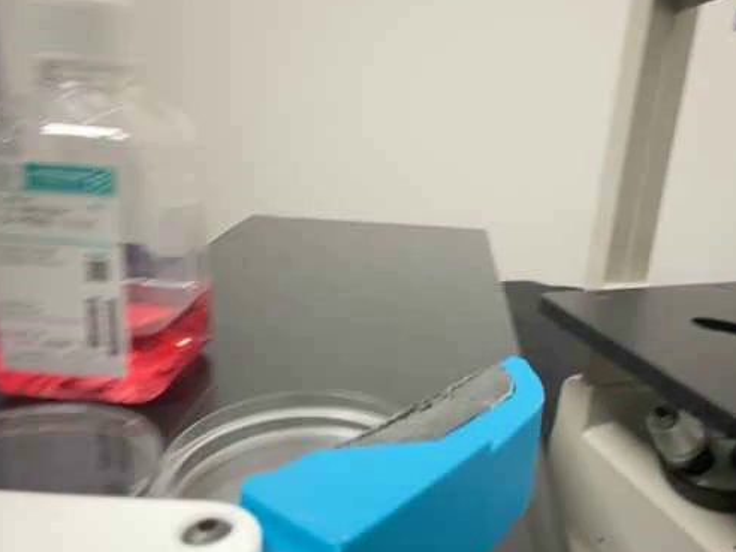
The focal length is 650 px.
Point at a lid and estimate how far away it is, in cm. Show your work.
Location: (252, 436)
Opposite edges: (156, 494), (344, 392)
Size in the image = √((344 − 156)² + (494 − 392)²) = 214 px
Actual size ≈ 8.7 cm
Distance from the camera = focal length × actual size ÷ size in the image = 650 × 8.7 ÷ 214 = 26.4 cm
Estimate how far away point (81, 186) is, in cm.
26.3
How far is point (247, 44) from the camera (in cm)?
105.9
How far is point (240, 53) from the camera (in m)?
1.06
